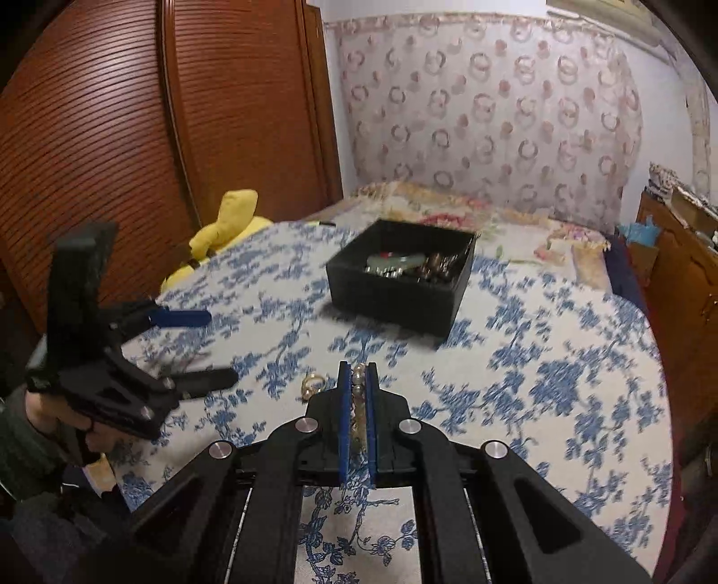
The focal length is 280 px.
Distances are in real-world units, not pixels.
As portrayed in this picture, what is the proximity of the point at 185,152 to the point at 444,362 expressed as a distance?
37.49 inches

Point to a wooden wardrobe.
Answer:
(134, 134)

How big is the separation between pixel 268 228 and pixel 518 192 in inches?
74.31

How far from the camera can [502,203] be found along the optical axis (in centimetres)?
178.0

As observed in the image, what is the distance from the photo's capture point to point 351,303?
28.5 centimetres

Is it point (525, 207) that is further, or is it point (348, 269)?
point (525, 207)

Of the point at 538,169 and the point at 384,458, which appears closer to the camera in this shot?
the point at 384,458

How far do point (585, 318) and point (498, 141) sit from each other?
6.112ft

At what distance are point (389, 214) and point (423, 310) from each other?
1.045m

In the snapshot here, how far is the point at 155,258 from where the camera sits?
0.739 metres

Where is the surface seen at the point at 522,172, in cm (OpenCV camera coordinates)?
(117.6, -92.8, 155.3)

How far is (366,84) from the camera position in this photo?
167.7 cm

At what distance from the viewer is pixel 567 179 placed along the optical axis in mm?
1376

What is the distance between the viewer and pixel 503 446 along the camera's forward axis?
0.210 ft

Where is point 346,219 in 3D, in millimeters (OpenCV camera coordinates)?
(-46, -351, 1120)

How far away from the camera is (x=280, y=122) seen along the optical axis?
0.985 metres

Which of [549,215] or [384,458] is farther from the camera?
[549,215]

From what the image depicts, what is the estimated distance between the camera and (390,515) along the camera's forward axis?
137mm
